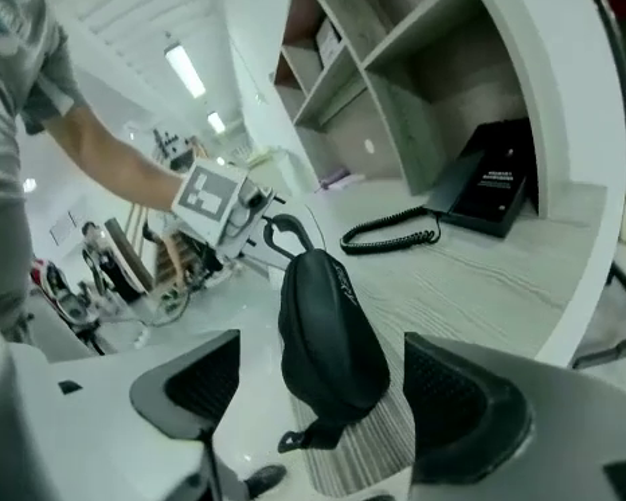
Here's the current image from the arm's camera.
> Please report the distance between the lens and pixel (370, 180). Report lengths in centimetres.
69.7 cm
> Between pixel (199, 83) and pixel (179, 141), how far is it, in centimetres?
182.4 cm
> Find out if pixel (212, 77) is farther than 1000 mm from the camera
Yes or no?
yes
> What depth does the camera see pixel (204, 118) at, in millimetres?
3584 mm
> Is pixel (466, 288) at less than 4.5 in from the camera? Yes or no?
no
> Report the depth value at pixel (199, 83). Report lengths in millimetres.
1962 mm
